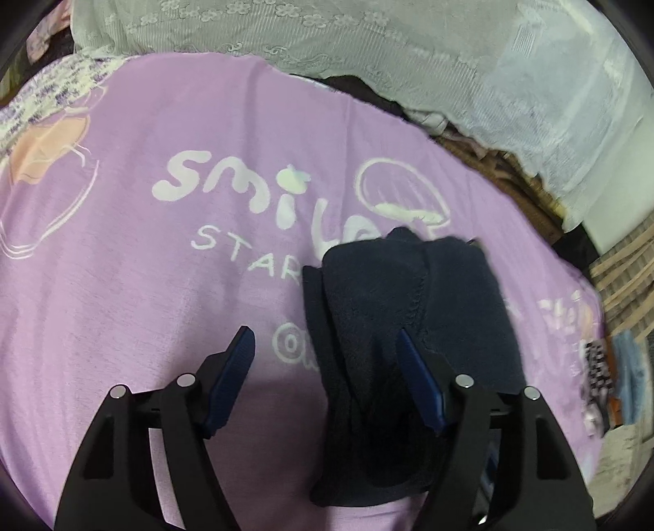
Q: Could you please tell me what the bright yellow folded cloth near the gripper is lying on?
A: The folded cloth is actually dark navy, not yellow.
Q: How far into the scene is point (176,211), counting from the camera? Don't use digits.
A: One hundred sixty-six millimetres
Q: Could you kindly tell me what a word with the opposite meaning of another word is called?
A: An antonym
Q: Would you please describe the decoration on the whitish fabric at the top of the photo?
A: It has rows of small, lacy, flower-like embroidery.
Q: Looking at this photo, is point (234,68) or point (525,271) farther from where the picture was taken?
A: Point (525,271)
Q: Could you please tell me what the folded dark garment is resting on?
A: It is resting on a light purple fabric with printed lettering and drawings.
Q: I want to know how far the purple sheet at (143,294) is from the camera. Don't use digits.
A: One hundred twenty-six millimetres
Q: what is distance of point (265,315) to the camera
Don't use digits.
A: One hundred fifty-three millimetres
